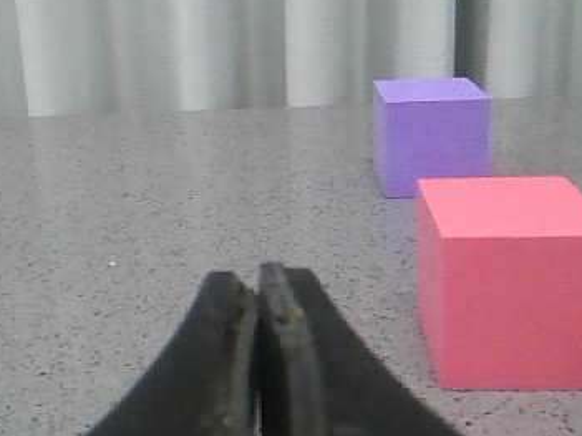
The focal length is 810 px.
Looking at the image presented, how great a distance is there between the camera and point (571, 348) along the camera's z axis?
0.299 metres

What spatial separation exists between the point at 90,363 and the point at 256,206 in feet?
0.585

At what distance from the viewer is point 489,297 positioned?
0.293 meters

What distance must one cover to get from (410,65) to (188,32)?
7.79 inches

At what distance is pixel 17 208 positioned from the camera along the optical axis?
0.495 m

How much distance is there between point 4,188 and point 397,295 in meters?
0.288

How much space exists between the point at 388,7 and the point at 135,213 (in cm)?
33.8

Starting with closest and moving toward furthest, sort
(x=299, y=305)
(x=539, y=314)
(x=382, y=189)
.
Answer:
(x=299, y=305) → (x=539, y=314) → (x=382, y=189)

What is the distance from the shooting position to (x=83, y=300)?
0.377m

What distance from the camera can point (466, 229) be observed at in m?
0.290

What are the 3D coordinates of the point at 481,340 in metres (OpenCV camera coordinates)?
(0.068, 0.043, 0.299)

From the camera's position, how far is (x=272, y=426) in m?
0.106

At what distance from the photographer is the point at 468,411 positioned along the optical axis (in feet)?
0.966

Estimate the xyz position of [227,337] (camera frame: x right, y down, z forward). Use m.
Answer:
(-0.008, 0.014, 0.099)

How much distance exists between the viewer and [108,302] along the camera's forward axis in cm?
37.6

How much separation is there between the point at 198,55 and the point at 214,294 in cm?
60.2

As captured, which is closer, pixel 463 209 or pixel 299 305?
pixel 299 305

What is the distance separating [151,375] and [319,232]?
13.95 inches

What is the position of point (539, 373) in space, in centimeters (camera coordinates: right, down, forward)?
(8.8, 5.5, 30.3)

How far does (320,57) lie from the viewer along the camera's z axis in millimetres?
701

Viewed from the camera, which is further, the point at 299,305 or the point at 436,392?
the point at 436,392

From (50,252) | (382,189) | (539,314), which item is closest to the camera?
(539,314)

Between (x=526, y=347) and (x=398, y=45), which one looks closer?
(x=526, y=347)
